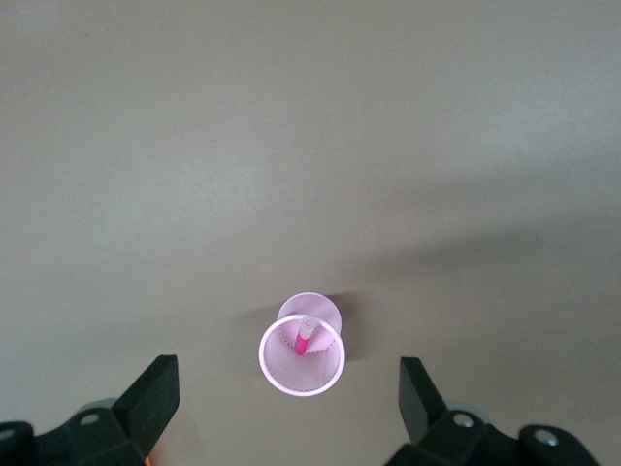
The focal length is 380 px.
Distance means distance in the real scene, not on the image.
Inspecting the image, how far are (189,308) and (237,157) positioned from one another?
20.7 centimetres

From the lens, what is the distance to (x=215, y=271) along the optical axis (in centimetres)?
48.8

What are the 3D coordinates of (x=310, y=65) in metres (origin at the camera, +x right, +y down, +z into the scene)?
(-0.004, -0.205, 0.447)

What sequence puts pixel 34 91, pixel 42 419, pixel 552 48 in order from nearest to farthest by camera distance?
1. pixel 552 48
2. pixel 34 91
3. pixel 42 419

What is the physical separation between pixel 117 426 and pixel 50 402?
0.562 meters

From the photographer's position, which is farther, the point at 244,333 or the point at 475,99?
the point at 244,333

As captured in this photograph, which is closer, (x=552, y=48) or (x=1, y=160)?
(x=552, y=48)

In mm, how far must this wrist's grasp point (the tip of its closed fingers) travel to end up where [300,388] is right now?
263

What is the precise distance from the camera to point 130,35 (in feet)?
1.497

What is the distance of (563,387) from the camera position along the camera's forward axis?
476 mm

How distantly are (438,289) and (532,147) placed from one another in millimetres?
203

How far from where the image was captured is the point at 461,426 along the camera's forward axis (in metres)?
0.102

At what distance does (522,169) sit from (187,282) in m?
0.440

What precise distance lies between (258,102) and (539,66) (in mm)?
331

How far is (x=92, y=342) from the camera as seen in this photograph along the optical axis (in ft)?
1.681

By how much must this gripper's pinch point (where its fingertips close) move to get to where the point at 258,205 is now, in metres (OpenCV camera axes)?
(-0.058, -0.102, 0.309)

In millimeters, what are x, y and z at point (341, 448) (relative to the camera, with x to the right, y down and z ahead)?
(38, 286, 507)

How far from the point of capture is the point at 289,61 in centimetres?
44.8

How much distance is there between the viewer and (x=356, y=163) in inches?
18.02

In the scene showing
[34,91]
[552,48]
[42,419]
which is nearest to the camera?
[552,48]

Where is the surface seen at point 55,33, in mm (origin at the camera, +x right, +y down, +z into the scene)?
(-319, -252, 462)

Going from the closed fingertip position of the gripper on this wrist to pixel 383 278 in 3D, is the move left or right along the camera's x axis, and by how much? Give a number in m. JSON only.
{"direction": "right", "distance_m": 0.099}

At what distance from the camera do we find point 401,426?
0.496 metres

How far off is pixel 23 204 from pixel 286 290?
36.7 cm

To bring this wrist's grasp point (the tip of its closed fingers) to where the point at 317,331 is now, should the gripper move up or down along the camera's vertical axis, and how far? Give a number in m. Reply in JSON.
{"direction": "down", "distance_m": 0.058}

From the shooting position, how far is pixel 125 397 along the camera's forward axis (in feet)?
0.385
